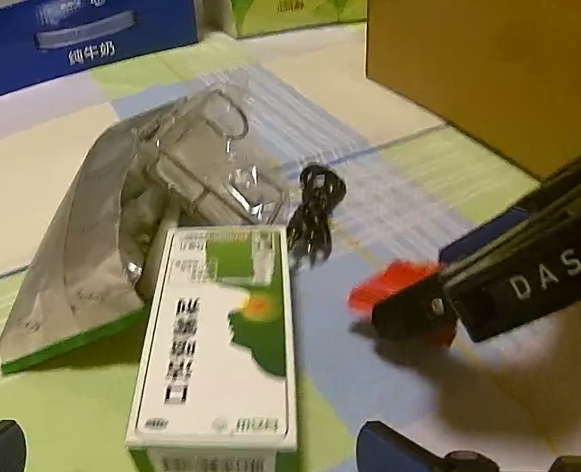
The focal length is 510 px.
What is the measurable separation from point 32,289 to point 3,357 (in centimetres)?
3.5

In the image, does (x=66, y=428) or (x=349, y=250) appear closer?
(x=66, y=428)

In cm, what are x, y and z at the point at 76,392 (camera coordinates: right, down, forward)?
(-8.9, 6.5, 19.3)

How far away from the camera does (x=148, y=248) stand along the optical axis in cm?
21.6

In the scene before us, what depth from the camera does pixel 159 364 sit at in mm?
170

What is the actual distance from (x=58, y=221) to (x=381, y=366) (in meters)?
0.159

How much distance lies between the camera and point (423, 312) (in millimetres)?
178

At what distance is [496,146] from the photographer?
354 mm

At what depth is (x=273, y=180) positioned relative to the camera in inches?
10.51

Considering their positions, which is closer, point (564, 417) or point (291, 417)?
point (291, 417)

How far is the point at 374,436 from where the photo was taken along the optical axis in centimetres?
12.6

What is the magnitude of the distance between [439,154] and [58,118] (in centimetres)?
30.0

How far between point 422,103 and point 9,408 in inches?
14.42

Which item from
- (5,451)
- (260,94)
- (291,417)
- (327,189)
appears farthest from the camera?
(260,94)

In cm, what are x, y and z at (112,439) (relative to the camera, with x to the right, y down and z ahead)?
(-6.8, 7.9, 17.8)

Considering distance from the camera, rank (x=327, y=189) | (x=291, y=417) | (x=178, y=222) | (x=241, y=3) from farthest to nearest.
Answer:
1. (x=241, y=3)
2. (x=327, y=189)
3. (x=178, y=222)
4. (x=291, y=417)

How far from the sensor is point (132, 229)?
0.215 metres

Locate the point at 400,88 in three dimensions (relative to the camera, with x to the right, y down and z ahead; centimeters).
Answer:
(9.6, -12.6, 41.5)

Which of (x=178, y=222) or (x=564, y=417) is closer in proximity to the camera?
(x=564, y=417)

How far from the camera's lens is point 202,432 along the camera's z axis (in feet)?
0.491

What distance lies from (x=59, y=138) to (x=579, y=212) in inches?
14.05

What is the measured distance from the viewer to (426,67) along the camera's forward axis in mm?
381

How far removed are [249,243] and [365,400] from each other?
0.084 metres
